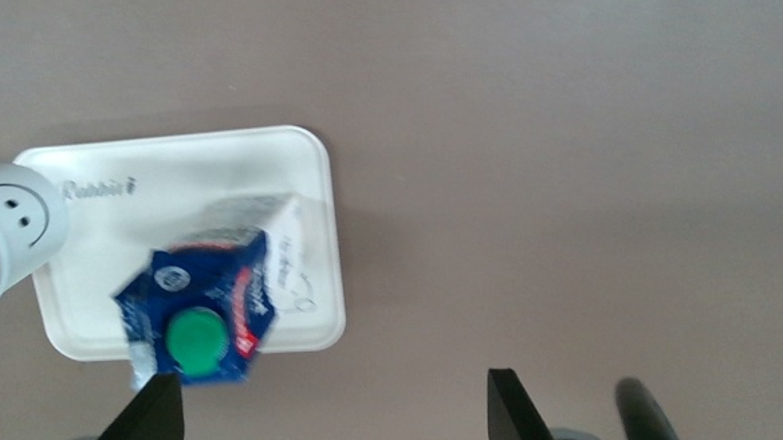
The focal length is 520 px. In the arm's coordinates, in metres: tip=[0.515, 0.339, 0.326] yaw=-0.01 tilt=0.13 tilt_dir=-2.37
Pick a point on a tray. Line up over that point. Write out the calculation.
Tray: pixel (205, 169)
Where the gripper would land: (385, 182)
Error right in the picture ≈ -0.168 m
Error up in the picture ≈ 0.012 m
Picture right, in the arm's axes = (cos(yaw), sin(yaw)) = (cos(-0.01), sin(-0.01)) = (1.000, -0.010)
Picture up, in the arm's axes = (-sin(yaw), cos(yaw)) = (0.010, 1.000)
Move = error right × picture right + error up × picture up = -0.168 × (1.000, -0.010) + 0.012 × (0.010, 1.000) = (-0.168, 0.014) m
Target = tip + move = (0.515, 0.339) + (-0.168, 0.014) = (0.347, 0.353) m
Length of the move = √((-0.168)² + 0.014²) = 0.169 m
Already lined up (within 0.02 m)? 0.169 ≥ 0.02, so no
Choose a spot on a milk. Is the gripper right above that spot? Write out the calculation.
Milk: pixel (205, 303)
Where the gripper would land: (385, 182)
Error right in the picture ≈ -0.098 m
Error up in the picture ≈ -0.036 m
Picture right, in the arm's axes = (cos(yaw), sin(yaw)) = (cos(-0.01), sin(-0.01)) = (1.000, -0.010)
Picture up, in the arm's axes = (-sin(yaw), cos(yaw)) = (0.010, 1.000)
Move = error right × picture right + error up × picture up = -0.098 × (1.000, -0.010) + (-0.036) × (0.010, 1.000) = (-0.098, -0.035) m
Target = tip + move = (0.515, 0.339) + (-0.098, -0.035) = (0.417, 0.304) m
Length of the move = √((-0.098)² + (-0.035)²) = 0.104 m
Lined up (within 0.02 m)? 0.104 ≥ 0.02, so no
